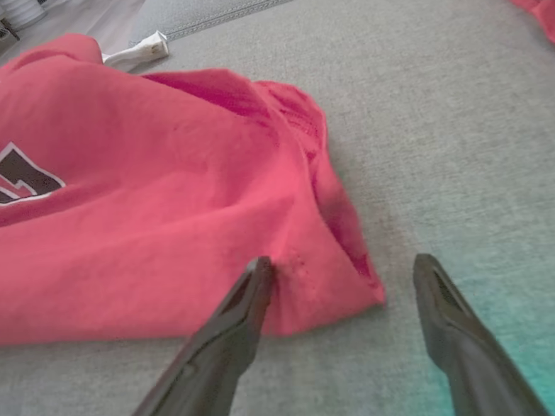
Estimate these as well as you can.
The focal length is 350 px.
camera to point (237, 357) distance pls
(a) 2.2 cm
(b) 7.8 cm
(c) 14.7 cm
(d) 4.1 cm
b
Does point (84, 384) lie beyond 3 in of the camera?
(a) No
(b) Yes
b
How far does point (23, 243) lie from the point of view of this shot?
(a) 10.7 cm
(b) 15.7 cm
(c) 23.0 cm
b
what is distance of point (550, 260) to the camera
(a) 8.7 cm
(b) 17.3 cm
a
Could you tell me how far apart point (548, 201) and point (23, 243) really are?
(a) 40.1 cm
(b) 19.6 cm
b
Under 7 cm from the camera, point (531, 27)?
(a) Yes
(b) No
b
